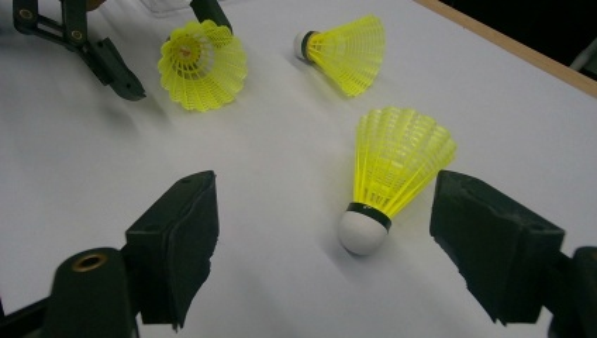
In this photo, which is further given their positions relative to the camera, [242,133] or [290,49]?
[290,49]

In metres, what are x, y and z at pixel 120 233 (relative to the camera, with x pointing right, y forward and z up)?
(-0.099, 0.170, -0.035)

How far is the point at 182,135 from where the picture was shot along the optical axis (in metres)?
0.22

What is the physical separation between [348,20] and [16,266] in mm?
373

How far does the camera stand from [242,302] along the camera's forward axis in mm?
155

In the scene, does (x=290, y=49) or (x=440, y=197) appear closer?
(x=440, y=197)

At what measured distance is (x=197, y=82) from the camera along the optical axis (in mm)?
234

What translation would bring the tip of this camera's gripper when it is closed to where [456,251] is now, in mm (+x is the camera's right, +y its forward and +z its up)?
(35, -29, -14)

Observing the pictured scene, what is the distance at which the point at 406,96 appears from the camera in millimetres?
284

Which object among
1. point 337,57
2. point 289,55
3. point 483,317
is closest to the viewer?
point 483,317

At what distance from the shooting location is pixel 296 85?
0.27 metres

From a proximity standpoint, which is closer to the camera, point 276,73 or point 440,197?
point 440,197

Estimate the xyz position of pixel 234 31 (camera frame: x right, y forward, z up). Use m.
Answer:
(-0.065, 0.318, 0.144)

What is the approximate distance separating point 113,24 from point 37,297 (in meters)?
0.26

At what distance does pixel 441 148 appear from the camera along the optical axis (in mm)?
172

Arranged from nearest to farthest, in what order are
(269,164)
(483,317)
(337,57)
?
(483,317) → (269,164) → (337,57)

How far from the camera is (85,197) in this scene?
0.18 m

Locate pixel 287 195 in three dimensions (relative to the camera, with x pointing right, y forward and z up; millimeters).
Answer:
(-6, 198, -16)

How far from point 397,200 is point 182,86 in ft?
0.56

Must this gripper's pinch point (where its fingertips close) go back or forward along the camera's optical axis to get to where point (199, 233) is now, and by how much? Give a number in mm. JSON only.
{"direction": "back", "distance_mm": 34}

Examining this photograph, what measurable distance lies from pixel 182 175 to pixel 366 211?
0.12m

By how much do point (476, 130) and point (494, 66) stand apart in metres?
0.13

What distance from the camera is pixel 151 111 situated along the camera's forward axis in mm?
231

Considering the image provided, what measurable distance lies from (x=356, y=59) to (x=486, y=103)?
136 mm

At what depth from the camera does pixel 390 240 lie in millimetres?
186

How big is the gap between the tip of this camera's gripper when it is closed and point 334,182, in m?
0.10

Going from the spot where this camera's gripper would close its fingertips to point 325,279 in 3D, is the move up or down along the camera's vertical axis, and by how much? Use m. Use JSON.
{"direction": "down", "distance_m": 0.051}
